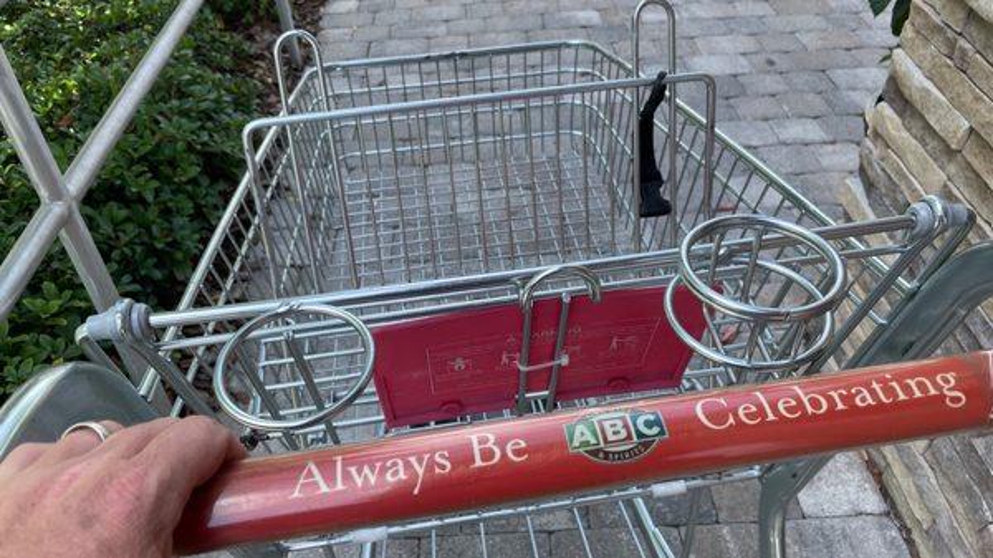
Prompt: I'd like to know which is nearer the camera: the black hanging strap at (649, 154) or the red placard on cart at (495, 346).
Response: It looks like the red placard on cart is nearer.

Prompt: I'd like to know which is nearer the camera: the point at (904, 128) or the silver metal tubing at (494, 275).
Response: It looks like the silver metal tubing at (494, 275) is nearer.

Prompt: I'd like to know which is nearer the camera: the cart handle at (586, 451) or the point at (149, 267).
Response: It looks like the cart handle at (586, 451) is nearer.

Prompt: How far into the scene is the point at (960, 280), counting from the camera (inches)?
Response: The camera is 22 inches from the point at (960, 280).

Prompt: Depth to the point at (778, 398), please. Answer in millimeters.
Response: Close to 488 millimeters.

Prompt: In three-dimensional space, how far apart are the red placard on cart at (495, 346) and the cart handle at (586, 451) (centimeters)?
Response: Close to 18 centimeters.

